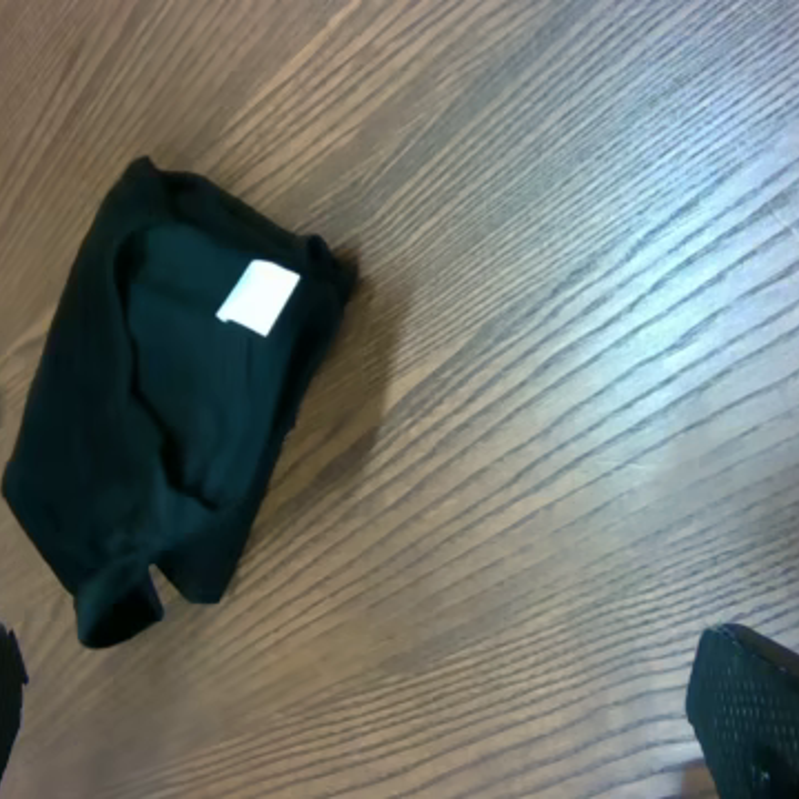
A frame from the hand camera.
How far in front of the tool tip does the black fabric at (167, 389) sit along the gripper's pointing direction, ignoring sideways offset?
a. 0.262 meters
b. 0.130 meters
a
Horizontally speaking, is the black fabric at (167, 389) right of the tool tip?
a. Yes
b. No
b
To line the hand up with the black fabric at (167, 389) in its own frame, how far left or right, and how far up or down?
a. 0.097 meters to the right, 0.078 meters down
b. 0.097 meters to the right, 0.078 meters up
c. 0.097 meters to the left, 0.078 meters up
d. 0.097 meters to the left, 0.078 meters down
d
